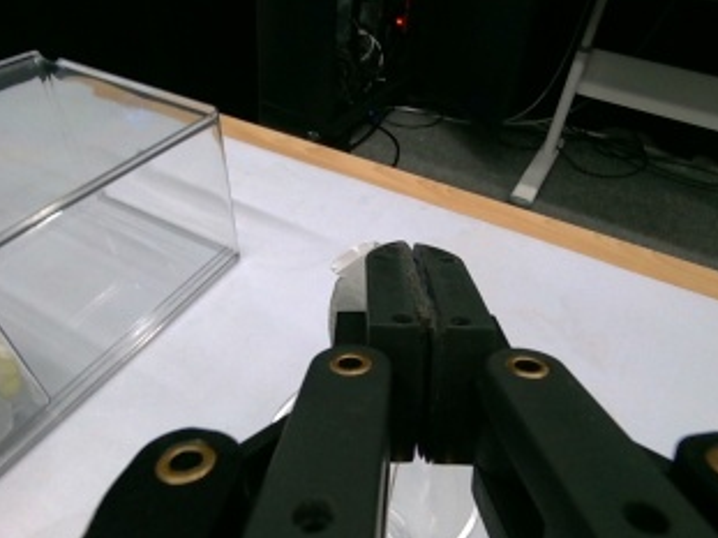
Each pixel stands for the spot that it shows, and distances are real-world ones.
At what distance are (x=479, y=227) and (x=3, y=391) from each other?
0.314 meters

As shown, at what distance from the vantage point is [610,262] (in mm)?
385

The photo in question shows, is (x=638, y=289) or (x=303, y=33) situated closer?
(x=638, y=289)

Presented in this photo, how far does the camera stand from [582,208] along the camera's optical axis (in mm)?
1544

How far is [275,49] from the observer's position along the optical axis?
153.1 cm

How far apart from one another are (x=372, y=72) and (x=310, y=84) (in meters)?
0.338

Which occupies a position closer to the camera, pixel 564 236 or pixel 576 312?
pixel 576 312

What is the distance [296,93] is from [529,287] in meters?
1.418

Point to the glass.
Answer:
[442,513]

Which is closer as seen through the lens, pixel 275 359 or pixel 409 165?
pixel 275 359

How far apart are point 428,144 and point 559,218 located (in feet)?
1.833

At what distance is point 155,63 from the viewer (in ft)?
4.645

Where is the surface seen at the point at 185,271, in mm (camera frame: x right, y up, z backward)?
(-105, -1, -305)

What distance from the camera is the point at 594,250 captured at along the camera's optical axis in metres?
0.399

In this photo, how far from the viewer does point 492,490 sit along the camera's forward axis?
76mm

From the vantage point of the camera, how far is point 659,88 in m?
1.484

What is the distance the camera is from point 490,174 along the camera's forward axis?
1690 millimetres

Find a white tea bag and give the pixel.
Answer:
(352, 262)

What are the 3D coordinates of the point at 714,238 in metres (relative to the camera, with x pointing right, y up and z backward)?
(1.061, 0.090, -1.466)
